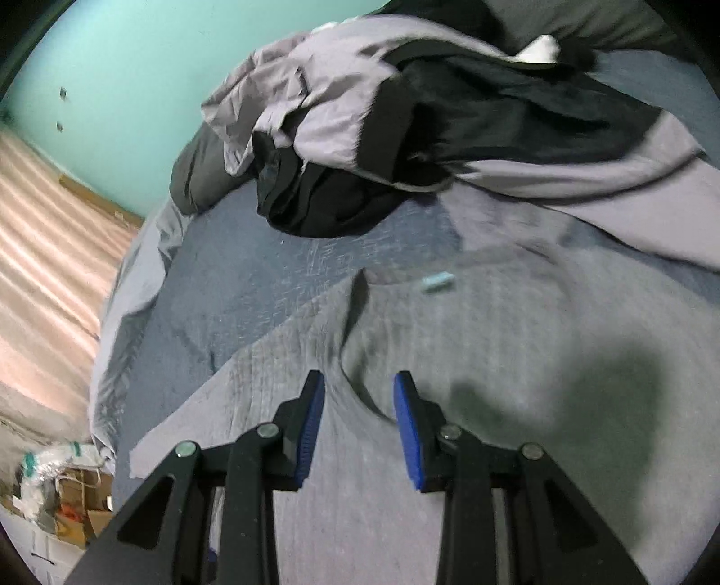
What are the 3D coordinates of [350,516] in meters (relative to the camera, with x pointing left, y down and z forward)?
(0.006, 0.136, 0.145)

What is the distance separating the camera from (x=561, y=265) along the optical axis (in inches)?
4.94

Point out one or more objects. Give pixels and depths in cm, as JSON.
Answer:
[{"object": "pale tag", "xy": [436, 283], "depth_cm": 18.9}, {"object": "sweatshirt", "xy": [495, 360], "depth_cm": 14.3}]

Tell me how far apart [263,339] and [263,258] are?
6.09 inches

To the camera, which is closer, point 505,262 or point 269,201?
point 505,262

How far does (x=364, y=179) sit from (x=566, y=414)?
24.5 centimetres

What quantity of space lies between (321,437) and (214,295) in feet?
1.17

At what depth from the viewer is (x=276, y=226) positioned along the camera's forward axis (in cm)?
33.9

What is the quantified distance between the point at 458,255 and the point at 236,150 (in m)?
0.49

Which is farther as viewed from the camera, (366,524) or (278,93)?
(278,93)

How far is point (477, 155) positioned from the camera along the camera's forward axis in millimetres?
163

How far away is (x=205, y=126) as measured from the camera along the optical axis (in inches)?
23.24

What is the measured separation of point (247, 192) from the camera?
0.59 metres

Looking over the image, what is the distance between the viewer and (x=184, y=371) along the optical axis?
1.315 ft

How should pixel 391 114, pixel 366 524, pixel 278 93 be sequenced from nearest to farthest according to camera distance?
pixel 366 524 < pixel 391 114 < pixel 278 93

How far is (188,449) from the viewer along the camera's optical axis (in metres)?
0.06

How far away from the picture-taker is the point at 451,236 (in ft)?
0.66

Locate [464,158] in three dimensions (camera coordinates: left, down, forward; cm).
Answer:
(-7.7, -11.0, 16.9)
